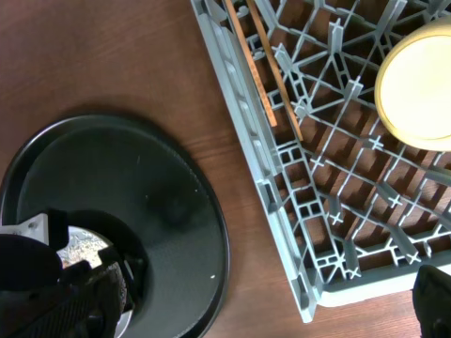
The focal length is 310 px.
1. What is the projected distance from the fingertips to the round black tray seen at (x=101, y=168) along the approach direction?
31.1 cm
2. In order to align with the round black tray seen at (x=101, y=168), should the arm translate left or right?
left
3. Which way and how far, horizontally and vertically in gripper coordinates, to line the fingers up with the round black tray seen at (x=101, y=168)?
left 23.2 cm; down 10.4 cm
